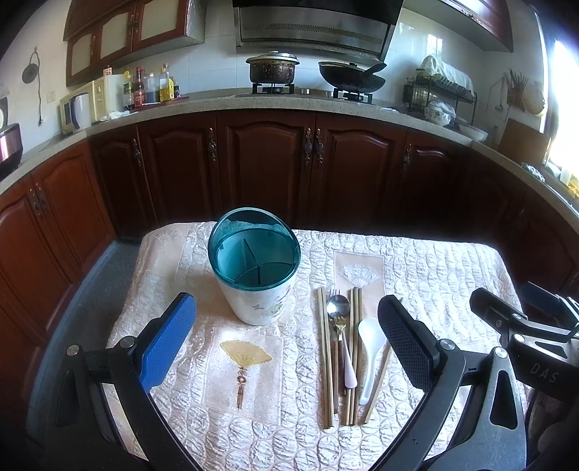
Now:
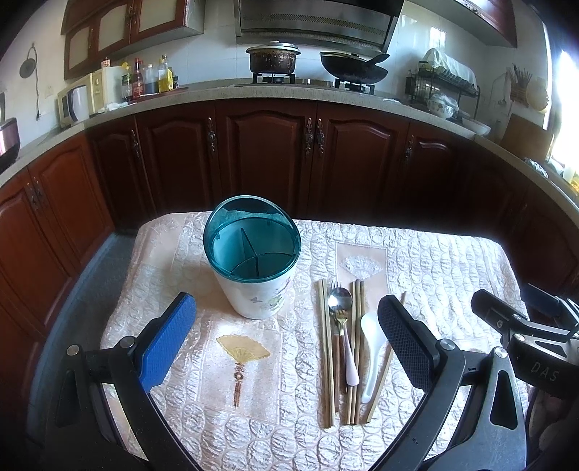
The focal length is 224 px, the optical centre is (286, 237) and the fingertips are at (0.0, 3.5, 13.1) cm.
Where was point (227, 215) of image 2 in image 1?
[230, 226]
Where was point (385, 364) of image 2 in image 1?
[382, 368]
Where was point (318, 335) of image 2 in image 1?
[318, 340]
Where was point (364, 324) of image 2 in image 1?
[361, 330]
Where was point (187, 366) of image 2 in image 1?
[192, 370]
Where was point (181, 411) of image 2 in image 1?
[186, 413]
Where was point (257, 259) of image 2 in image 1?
[259, 269]
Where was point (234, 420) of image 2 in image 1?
[237, 422]
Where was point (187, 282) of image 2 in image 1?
[190, 290]
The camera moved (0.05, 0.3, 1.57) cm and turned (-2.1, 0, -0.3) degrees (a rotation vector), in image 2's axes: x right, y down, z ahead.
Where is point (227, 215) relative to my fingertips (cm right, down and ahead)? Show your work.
In image 1: (230, 226)
Lens distortion: small
Without the rotation = (230, 226) rotated by (2.1, 0, 0.3) degrees = (230, 217)
Shift in x = 230 - 227 = 3 px, too small to triangulate
Depth by eye ~ 29.8 cm
Right of the camera ~ -8.0 cm
Down from the camera ~ -3.0 cm
From the fingertips = (right, down, depth) - fingertips = (-8.0, -3.0, 29.8) - (0.0, 3.5, 13.1) = (-8.0, -6.5, 16.7) cm
If I closed now, would that point be between the fingertips? no
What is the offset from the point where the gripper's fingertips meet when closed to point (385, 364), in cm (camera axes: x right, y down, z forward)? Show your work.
In image 1: (382, 368)
Lens distortion: too large to triangulate
Depth by eye ~ 25.7 cm
Right of the camera ~ 14.0 cm
Down from the camera ~ 18.1 cm
From the fingertips = (right, down, depth) - fingertips = (14.0, 18.1, 25.7) - (0.0, 3.5, 13.1) = (14.0, 14.6, 12.6) cm
If I closed now, would that point be between the fingertips? no
